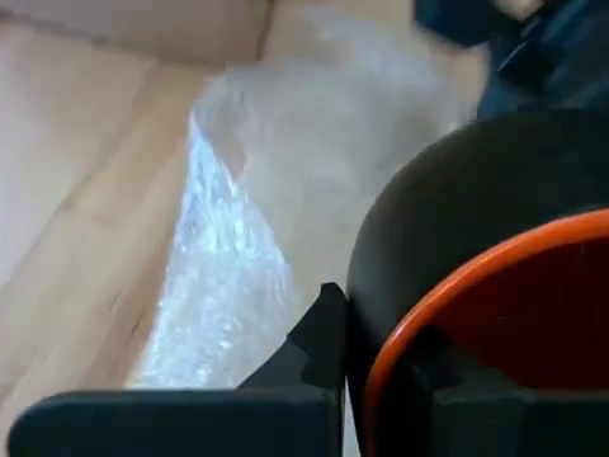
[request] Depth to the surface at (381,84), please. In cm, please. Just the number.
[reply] 30.9
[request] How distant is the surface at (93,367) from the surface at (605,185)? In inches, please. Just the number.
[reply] 10.1
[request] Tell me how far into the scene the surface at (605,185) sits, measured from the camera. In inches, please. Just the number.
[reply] 2.4
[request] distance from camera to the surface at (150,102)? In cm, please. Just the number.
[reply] 29.1
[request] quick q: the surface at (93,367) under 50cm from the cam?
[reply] yep
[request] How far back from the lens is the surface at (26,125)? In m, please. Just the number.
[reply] 0.280
